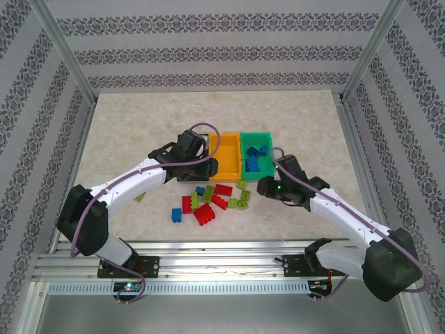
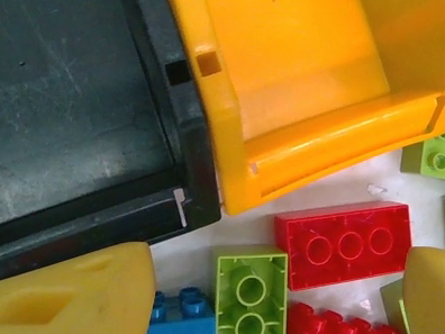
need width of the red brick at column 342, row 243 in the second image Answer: 3.5cm
